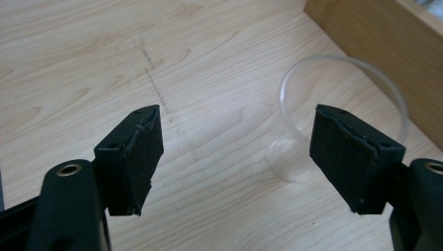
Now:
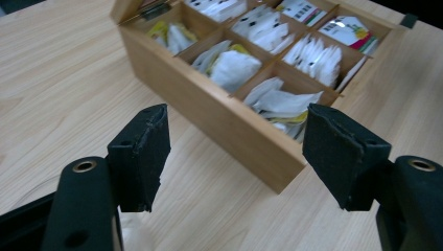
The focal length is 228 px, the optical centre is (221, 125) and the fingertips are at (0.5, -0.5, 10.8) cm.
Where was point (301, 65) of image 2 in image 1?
out of view
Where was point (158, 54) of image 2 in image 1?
out of view
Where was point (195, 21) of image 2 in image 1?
out of view
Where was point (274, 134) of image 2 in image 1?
out of view
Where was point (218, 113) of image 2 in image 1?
[429, 56]
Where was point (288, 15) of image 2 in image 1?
out of view
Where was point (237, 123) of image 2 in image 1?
out of view
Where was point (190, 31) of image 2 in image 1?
out of view
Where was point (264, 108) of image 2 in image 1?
out of view
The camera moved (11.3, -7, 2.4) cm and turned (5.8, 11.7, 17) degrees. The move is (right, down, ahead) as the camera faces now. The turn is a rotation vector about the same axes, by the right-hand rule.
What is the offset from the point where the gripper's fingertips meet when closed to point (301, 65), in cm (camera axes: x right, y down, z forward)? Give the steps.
Same point in image 1: out of view, so can't triangulate
Depth by eye ~ 22.1 cm
Right of the camera = (x - centre x) * depth / focal length = (301 - 221) * 22.1 / 228 = 7.8 cm
Down from the camera = (y - centre y) * depth / focal length = (65 - 125) * 22.1 / 228 = -5.8 cm
Offset = (right, down, depth) - fingertips = (7.8, -5.8, 22.1) - (0.5, -0.5, 10.8) = (7.3, -5.3, 11.3) cm
If I closed now, would that point be between the fingertips? no
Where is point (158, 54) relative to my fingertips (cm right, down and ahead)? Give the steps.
Same point in image 1: out of view, so can't triangulate
Depth by eye ~ 21.6 cm
Right of the camera = (x - centre x) * depth / focal length = (158 - 221) * 21.6 / 228 = -6.0 cm
Down from the camera = (y - centre y) * depth / focal length = (54 - 125) * 21.6 / 228 = -6.7 cm
Offset = (right, down, depth) - fingertips = (-6.0, -6.7, 21.6) - (0.5, -0.5, 10.8) = (-6.5, -6.2, 10.8) cm
If I closed now, would that point be between the fingertips? no
